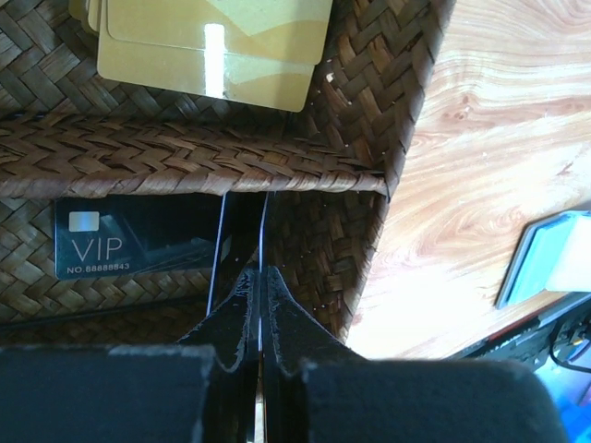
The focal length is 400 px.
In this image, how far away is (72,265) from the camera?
154 mm

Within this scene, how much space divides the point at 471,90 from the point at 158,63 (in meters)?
0.219

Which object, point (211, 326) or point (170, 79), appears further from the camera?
point (170, 79)

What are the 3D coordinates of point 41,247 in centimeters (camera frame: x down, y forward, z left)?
(1.1, 16.3, 11.0)

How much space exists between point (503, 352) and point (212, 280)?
0.478 m

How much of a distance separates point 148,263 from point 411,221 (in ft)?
0.652

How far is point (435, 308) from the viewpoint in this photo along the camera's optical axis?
15.06 inches

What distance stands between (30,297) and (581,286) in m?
0.547

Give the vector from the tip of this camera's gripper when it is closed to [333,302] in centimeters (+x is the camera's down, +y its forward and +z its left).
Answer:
(1.7, 2.9, -3.0)

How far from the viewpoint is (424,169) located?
0.285m

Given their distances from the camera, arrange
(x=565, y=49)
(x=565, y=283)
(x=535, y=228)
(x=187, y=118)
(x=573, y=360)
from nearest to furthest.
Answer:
(x=187, y=118), (x=565, y=49), (x=535, y=228), (x=565, y=283), (x=573, y=360)

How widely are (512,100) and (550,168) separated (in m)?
0.116

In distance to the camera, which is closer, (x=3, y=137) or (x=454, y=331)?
(x=3, y=137)

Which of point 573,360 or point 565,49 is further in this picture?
point 573,360

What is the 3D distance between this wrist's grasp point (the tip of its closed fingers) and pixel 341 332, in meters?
0.051

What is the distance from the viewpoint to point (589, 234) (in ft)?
1.472

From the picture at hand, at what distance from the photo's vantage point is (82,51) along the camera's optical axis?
0.142 meters

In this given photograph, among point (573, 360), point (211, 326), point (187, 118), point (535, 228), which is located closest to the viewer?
point (211, 326)

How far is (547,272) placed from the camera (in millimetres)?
463

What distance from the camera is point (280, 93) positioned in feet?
0.547

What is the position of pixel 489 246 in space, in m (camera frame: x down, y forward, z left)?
(0.024, 0.388, -0.182)

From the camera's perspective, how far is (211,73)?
5.79 inches

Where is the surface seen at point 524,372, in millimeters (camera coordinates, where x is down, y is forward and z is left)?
(12, 34, -19)

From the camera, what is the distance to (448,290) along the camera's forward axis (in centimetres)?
38.1

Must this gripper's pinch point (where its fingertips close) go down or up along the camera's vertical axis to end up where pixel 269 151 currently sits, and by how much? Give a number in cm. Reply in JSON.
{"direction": "up", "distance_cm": 4.6}

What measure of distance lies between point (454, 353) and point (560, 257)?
0.158m

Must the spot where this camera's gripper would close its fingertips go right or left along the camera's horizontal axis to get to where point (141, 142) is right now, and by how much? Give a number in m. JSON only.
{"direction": "left", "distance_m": 0.038}
